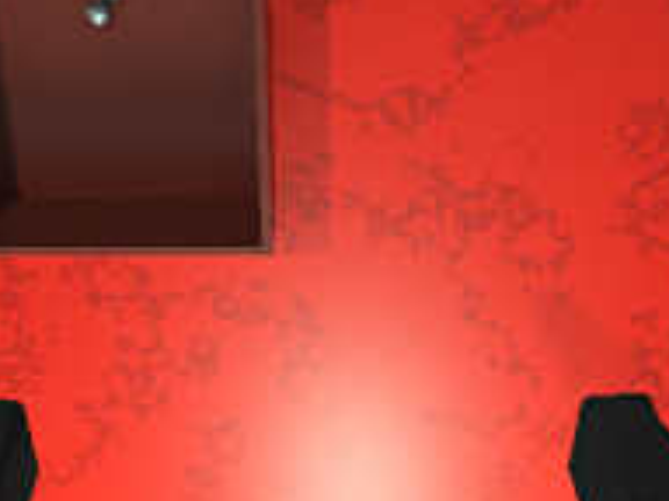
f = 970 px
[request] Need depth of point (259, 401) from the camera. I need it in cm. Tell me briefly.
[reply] Point (259, 401) appears at a camera distance of 47.3 centimeters.
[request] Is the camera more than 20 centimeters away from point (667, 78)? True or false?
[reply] true
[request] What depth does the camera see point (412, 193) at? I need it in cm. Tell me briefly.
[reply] Point (412, 193) lies at roughly 41.7 centimeters from the camera.
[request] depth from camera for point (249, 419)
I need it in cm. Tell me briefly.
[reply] Point (249, 419) lies at roughly 47.8 centimeters from the camera.
